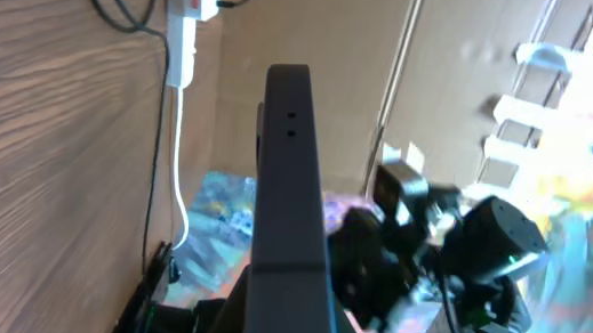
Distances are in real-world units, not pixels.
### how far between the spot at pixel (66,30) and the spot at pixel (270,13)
0.653 m

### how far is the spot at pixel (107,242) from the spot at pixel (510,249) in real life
0.408 m

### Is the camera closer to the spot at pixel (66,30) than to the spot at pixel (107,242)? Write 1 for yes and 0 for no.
1

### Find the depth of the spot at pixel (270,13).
0.861 m

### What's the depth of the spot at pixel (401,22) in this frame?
0.871 m

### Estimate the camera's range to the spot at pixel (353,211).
0.347 m

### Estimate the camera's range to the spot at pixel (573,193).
1.092 m

